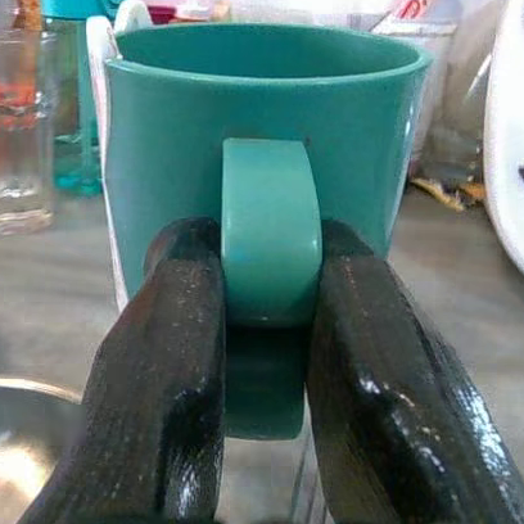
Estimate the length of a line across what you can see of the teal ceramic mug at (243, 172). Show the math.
True span ≈ 7.2 cm
Endpoints: (105, 165), (404, 182)
Span in pixels = √((404 − 105)² + (182 − 165)²) = 299 px
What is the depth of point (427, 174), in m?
0.560
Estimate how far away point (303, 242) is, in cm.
7.5
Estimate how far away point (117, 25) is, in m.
0.158
